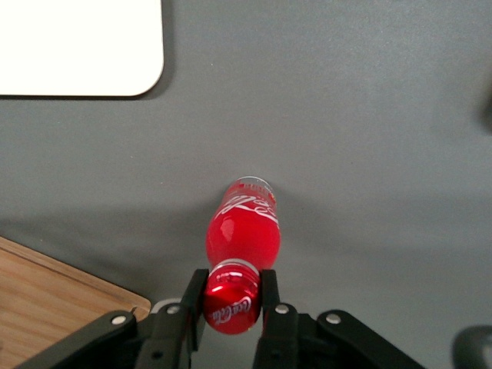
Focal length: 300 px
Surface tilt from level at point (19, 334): 89°
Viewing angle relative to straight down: 12°
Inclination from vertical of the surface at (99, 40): 89°
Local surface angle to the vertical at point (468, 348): 89°
